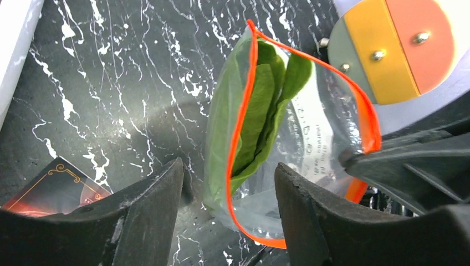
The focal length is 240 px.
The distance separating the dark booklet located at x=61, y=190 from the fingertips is 253 millimeters.
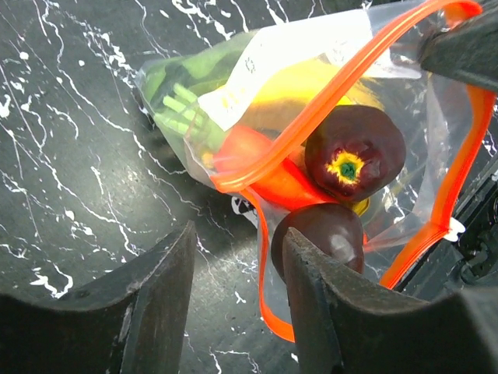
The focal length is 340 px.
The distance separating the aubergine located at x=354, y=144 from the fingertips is 93 millimeters.
